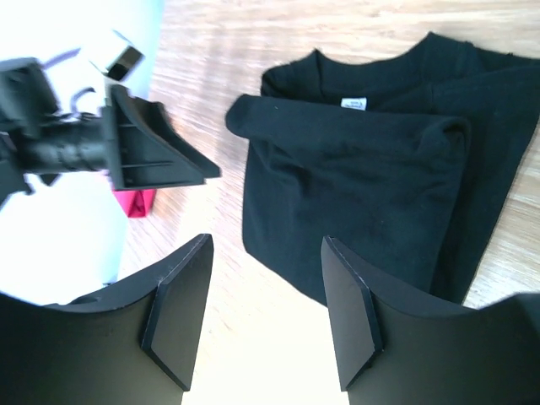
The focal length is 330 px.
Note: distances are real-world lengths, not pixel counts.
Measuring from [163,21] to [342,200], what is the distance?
0.568 m

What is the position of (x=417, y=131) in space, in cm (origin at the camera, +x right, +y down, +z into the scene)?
(10.2, -4.9, 22.9)

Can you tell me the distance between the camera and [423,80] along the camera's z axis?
257 millimetres

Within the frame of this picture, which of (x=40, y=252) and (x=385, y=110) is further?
(x=40, y=252)

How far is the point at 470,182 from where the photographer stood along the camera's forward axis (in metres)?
0.230

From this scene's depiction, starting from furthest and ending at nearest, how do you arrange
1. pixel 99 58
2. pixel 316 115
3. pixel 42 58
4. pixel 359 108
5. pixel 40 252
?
1. pixel 40 252
2. pixel 42 58
3. pixel 99 58
4. pixel 359 108
5. pixel 316 115

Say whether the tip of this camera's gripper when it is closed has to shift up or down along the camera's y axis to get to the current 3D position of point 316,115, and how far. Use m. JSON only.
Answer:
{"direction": "up", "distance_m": 0.091}

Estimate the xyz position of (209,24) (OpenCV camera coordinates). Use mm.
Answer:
(-96, -278, 513)

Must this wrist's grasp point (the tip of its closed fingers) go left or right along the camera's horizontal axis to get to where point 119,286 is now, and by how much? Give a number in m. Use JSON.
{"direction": "left", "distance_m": 0.037}

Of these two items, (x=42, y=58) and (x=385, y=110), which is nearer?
(x=385, y=110)

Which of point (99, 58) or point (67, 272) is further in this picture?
point (67, 272)

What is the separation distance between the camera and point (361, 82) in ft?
1.002

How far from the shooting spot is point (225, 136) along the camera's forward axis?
0.472 meters

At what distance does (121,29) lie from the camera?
26.11 inches

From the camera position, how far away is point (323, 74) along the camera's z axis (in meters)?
0.338

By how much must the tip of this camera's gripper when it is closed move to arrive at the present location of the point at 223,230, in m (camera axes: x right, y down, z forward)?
(-0.066, 0.023, 0.321)

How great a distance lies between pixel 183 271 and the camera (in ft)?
0.332

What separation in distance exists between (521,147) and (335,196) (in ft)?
0.454

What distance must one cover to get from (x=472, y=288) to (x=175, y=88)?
1.786 ft

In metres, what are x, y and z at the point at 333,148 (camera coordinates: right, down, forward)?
(0.051, -0.044, 0.273)

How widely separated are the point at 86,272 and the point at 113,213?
0.165m

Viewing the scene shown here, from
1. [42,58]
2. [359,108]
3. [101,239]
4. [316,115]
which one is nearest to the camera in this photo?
[316,115]

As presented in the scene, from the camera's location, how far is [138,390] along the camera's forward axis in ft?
0.245

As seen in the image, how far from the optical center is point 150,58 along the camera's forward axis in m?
0.716

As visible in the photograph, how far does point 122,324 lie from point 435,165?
229 millimetres

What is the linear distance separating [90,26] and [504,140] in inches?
28.21

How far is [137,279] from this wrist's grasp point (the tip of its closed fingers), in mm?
68
